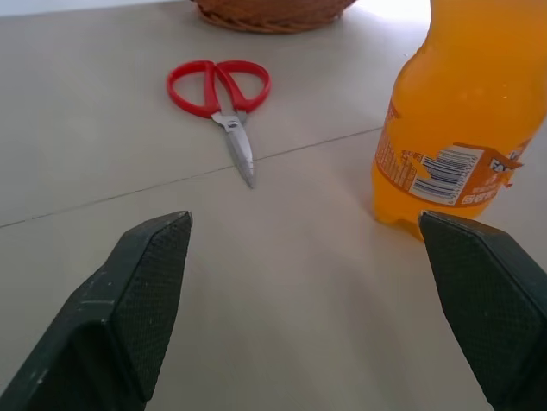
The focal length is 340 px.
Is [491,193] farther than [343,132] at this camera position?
No

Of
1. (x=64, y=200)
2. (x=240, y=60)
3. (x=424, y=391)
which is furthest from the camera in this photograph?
(x=240, y=60)

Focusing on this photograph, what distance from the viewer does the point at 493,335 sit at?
67mm

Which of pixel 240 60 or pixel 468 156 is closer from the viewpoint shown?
pixel 468 156

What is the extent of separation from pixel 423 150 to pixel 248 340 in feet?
0.340

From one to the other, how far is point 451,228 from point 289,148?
0.140 meters

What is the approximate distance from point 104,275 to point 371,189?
0.496 feet

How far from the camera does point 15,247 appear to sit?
15.6 centimetres

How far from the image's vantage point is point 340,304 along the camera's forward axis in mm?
136

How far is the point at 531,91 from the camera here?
0.398ft

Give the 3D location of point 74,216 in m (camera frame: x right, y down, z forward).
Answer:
(-0.100, 0.005, 0.170)

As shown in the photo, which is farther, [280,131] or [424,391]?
[280,131]

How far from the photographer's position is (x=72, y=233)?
162mm

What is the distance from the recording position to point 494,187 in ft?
0.478

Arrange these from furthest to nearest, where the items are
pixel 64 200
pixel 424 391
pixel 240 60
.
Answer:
pixel 240 60 → pixel 64 200 → pixel 424 391

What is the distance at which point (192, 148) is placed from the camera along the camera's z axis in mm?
213

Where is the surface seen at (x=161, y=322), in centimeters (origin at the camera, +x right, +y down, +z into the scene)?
(-2.5, 2.6, 7.4)

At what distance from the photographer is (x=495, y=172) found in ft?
0.454

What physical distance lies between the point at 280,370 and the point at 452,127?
0.112 metres

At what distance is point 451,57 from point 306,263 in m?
0.100

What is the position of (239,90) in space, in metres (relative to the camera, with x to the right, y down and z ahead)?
(-0.025, -0.086, 0.252)

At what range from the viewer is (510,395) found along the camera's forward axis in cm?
6.3

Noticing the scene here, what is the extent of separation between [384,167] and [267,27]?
0.851 ft
